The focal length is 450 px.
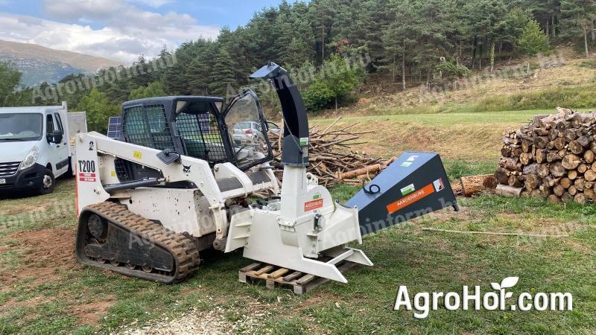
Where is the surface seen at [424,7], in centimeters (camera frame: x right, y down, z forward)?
(1526, -1931, 5475)

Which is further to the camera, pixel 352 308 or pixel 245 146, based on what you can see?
pixel 245 146

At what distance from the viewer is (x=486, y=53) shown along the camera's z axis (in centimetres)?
6300

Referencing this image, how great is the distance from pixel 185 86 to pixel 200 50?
9.00 metres

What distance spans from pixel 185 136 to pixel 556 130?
22.4 ft

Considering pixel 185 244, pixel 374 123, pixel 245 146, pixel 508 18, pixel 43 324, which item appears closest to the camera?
pixel 43 324

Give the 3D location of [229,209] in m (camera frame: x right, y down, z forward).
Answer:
(-0.82, 0.51, 5.46)

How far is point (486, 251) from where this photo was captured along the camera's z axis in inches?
239

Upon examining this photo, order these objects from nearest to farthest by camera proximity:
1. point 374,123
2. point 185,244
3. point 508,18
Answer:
point 185,244 → point 374,123 → point 508,18

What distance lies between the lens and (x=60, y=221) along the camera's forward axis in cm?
858

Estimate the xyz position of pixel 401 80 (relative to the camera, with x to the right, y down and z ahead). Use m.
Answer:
(13.77, -11.60, 60.06)

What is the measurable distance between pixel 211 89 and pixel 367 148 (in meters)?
37.0

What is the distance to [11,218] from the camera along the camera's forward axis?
8977 millimetres

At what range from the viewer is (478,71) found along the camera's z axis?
56.6 meters

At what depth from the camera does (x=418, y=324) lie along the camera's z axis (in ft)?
13.1

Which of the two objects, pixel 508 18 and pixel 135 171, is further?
pixel 508 18

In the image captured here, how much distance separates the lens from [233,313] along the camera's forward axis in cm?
432

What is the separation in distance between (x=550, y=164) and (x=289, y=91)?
21.2 ft

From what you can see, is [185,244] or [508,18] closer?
[185,244]

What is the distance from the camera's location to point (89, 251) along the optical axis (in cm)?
590

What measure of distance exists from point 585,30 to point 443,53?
17853mm

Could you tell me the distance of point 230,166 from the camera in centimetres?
558

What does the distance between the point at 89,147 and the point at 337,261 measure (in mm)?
3606
